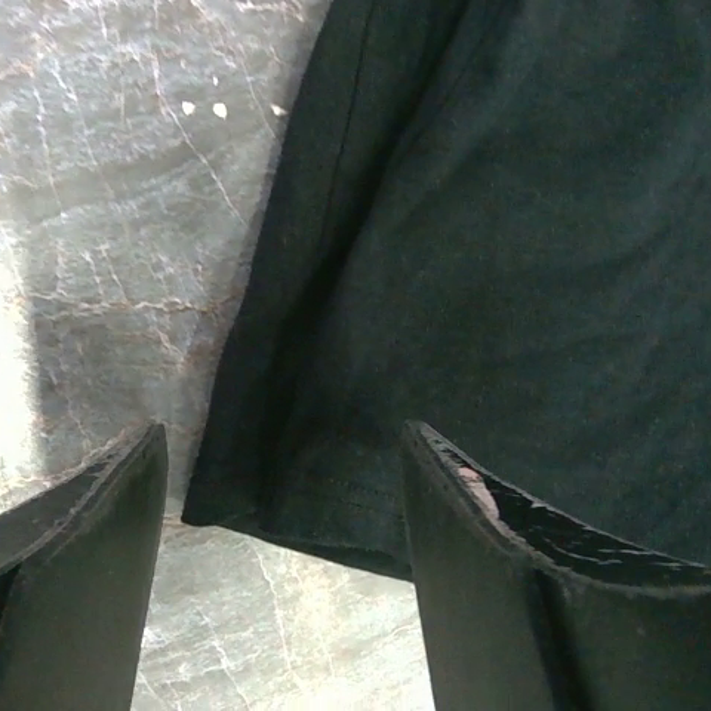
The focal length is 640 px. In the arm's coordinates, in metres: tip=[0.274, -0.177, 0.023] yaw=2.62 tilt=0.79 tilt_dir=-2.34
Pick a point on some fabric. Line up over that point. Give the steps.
Fabric: pixel (578, 273)
Where the gripper would land: (271, 426)
Offset right in the image ≈ 0.083 m
Offset up in the image ≈ 0.038 m
Image right, in the arm's axes = (cos(yaw), sin(yaw)) = (cos(2.62), sin(2.62)) = (-0.867, 0.498)
Image up, in the arm's axes = (-sin(yaw), cos(yaw)) = (-0.498, -0.867)
Move = offset right × image right + offset up × image up = 0.083 × (-0.867, 0.498) + 0.038 × (-0.498, -0.867) = (-0.091, 0.008) m
Goal = tip + move = (0.274, -0.177) + (-0.091, 0.008) = (0.183, -0.169) m
Distance to move = √((-0.091)² + 0.008²) = 0.091 m
Already lined up (within 0.02 m)? 0.091 ≥ 0.02, so no
